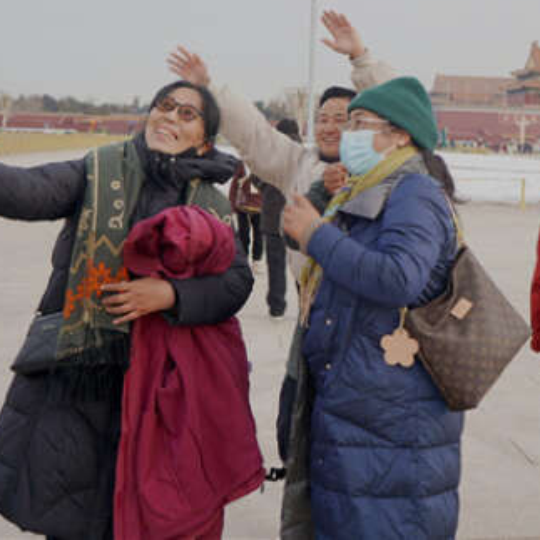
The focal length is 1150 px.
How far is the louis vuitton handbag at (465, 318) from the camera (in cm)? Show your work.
Opposite edges: (462, 245), (457, 411)
True span ≈ 42.1 cm
Span in pixels = √((462 − 457)² + (411 − 245)²) = 166 px
Distance from the camera = focal length × true span ÷ span in pixels = 1150 × 42.1 ÷ 166 = 291.7 cm
